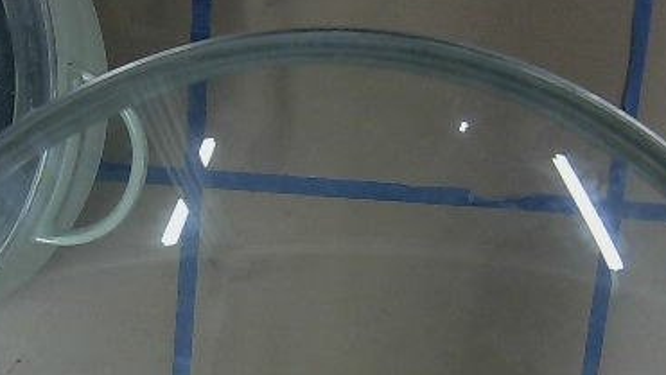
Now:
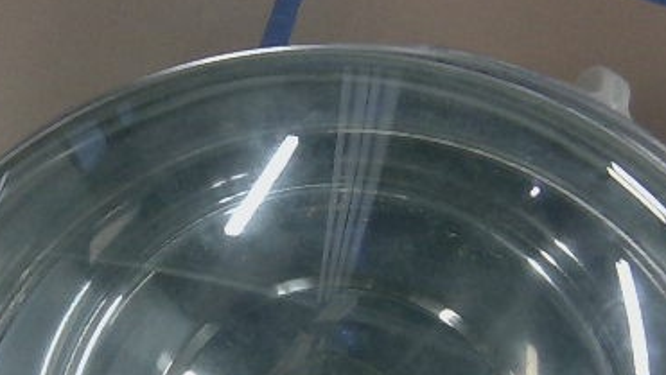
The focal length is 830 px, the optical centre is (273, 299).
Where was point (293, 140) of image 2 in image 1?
out of view
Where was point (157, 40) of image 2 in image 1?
out of view
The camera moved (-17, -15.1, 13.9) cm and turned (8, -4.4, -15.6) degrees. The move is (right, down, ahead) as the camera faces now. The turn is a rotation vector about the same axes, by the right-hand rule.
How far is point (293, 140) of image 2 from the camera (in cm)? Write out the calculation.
In image 1: out of view, so can't triangulate
Depth by eye ≈ 20.6 cm
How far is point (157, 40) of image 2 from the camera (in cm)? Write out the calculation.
In image 1: out of view, so can't triangulate
Depth by eye ≈ 32.4 cm
